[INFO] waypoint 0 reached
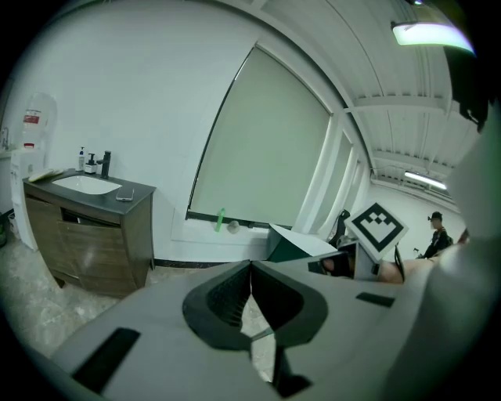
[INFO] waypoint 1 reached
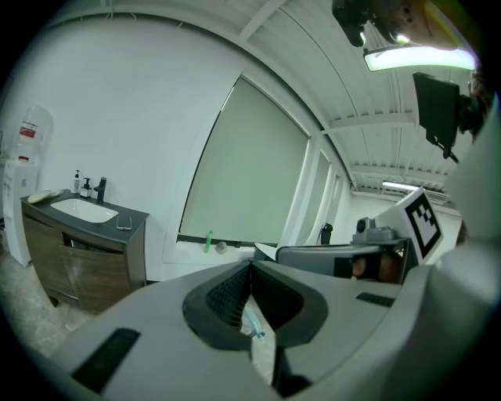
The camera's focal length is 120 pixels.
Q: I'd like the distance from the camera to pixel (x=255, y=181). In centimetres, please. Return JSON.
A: {"estimate_cm": 146}
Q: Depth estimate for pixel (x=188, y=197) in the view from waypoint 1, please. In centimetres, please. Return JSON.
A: {"estimate_cm": 109}
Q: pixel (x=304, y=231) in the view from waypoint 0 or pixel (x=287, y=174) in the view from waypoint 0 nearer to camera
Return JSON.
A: {"estimate": "pixel (x=287, y=174) in the view from waypoint 0"}
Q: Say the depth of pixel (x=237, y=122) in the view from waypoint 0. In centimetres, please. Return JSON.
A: {"estimate_cm": 100}
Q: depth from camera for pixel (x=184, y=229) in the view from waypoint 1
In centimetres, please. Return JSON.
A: {"estimate_cm": 111}
